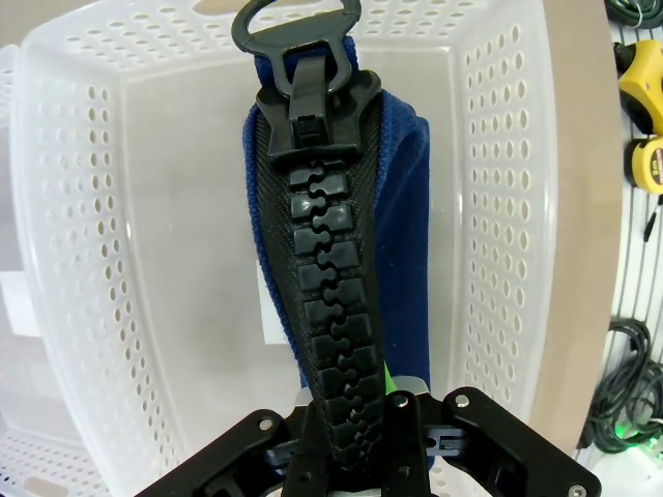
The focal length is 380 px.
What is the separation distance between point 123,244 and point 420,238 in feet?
0.521

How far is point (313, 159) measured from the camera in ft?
0.260

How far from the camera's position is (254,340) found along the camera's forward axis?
0.210 meters

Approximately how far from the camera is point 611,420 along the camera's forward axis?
1.249 feet

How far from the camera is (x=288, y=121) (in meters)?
0.083

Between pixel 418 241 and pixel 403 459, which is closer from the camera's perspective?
pixel 403 459

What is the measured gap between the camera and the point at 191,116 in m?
0.179

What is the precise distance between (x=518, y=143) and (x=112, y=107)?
0.660 ft

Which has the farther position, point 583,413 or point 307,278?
point 583,413

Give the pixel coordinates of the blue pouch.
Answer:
(403, 208)

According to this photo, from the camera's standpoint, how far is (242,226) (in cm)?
19.4

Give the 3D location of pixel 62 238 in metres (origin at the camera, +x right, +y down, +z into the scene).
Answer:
(-0.126, -0.007, 0.142)

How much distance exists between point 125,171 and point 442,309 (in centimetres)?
19.6

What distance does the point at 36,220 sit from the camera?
0.126 m

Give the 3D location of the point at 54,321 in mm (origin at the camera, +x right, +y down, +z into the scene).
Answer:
(-126, 30, 135)

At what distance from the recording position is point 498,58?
0.433 ft

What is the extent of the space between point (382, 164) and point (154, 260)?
16.0 cm

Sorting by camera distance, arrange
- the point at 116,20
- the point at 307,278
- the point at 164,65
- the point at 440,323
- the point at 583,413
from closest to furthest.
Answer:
the point at 307,278 → the point at 116,20 → the point at 164,65 → the point at 440,323 → the point at 583,413
